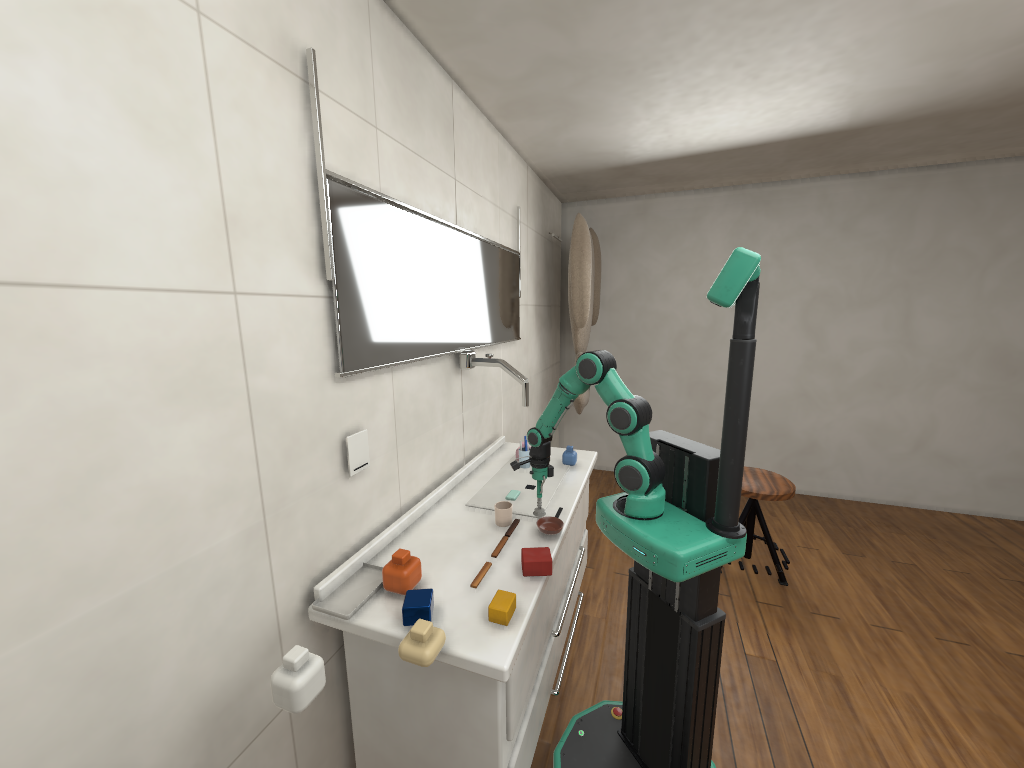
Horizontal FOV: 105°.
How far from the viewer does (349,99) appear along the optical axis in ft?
4.25

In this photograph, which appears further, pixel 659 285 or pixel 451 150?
pixel 659 285

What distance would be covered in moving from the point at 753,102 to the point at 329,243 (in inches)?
92.75

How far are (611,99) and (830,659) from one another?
3.10m

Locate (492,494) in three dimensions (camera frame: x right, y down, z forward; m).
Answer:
(-0.094, 0.532, 1.909)

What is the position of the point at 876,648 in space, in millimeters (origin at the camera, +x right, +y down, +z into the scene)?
(1904, 1381, 2071)

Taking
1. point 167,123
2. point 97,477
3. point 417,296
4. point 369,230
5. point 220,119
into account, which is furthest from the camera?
point 417,296

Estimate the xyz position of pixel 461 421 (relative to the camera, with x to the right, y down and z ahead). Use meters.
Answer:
(-0.278, 0.206, 2.182)

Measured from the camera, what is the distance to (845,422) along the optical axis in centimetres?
358.9

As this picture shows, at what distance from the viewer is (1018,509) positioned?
3.29m

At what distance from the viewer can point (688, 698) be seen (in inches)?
44.17

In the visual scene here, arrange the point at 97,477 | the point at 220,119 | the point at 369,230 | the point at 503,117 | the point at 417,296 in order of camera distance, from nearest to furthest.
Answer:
the point at 97,477 < the point at 220,119 < the point at 369,230 < the point at 417,296 < the point at 503,117

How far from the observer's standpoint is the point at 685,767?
115.5cm

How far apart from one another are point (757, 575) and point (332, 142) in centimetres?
331.1

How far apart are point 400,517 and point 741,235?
12.300 ft

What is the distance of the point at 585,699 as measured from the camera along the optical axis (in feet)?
5.95

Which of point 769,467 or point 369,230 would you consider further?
point 769,467

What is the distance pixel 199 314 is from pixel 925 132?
13.116 feet

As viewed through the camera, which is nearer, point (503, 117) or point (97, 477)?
point (97, 477)

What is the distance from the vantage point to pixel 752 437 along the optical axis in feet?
12.68

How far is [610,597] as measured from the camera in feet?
8.07

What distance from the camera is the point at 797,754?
62.25 inches

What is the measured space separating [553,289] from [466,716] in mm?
3439
